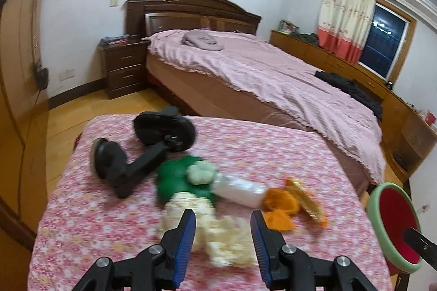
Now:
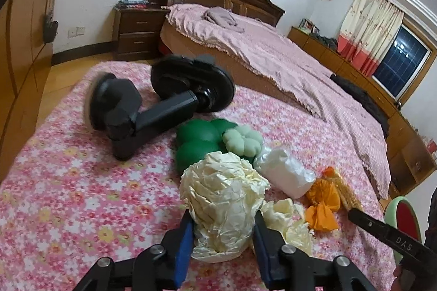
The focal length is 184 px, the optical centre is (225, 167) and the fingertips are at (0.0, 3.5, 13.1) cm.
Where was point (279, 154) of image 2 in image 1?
[225, 179]
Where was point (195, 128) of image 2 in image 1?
[168, 168]
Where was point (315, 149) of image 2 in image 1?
[280, 160]
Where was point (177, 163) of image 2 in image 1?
[159, 195]
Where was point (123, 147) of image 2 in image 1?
[122, 190]
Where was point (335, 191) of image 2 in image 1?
[291, 197]
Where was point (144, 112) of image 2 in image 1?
[131, 164]
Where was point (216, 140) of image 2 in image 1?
[183, 175]
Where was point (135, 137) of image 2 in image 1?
[127, 183]
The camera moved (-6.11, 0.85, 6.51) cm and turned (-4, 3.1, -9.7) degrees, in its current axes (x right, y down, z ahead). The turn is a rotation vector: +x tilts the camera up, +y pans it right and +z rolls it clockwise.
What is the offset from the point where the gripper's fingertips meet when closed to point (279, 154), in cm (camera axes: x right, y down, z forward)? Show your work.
In image 1: (225, 179)
Lens distortion: small
With the camera's turn undone = (225, 179) rotated by (4, -3.1, 9.7) degrees = (214, 165)
Disparity in x = 214 - 279 = -65 px
Pixels from centre = 214 - 225 = -11 px
Depth = (focal length * move right - pixels from centre * move ahead) / disparity = (184 * (-6.11) - (-11) * 6.51) / (-65) = (-1124.24 - (-71.61)) / (-65) = -1052.63 / (-65) = 16.2 cm
Right of the camera ~ 4.9 cm
Down from the camera ~ -1.2 cm
Offset = (right, down, depth) - fingertips = (4.9, -1.2, 16.2) - (0.0, 3.5, 13.1) = (4.9, -4.7, 3.1) cm
Between the fingers? no
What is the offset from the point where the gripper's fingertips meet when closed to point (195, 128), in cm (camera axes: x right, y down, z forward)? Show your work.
In image 1: (168, 168)
Lens distortion: small
With the camera's turn undone = (168, 168) rotated by (4, -3.1, 9.7) degrees = (158, 144)
Disparity in x = 158 - 195 = -37 px
Pixels from centre = 158 - 225 = -67 px
Depth = (focal length * move right - pixels from centre * move ahead) / disparity = (184 * (-6.11) - (-67) * 6.51) / (-37) = (-1124.24 - (-436.17)) / (-37) = -688.07 / (-37) = 18.6 cm
Right of the camera = (x - centre x) * depth / focal length = (195 - 225) * 18.6 / 184 = -3.0 cm
Down from the camera = (y - centre y) * depth / focal length = (128 - 167) * 18.6 / 184 = -3.9 cm
Offset = (right, down, depth) - fingertips = (-3.0, -3.9, 18.6) - (0.0, 3.5, 13.1) = (-3.0, -7.4, 5.5) cm
Between the fingers? no
